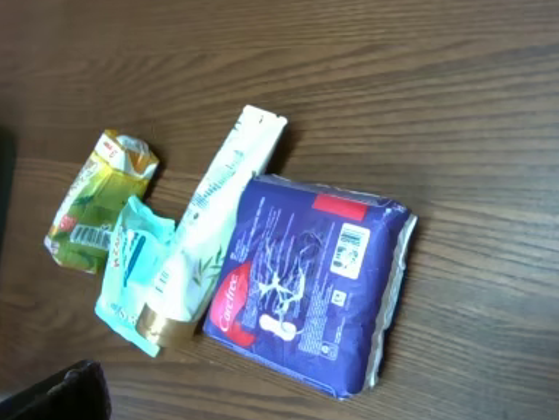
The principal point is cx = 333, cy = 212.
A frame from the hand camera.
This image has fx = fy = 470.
Q: I'm trying to figure out where the purple pack is compared to the tips of the gripper fingers. Can you give me x, y, z in mm? The axes follow the camera: x right, y up, z forward.
A: [-14, -9, 213]
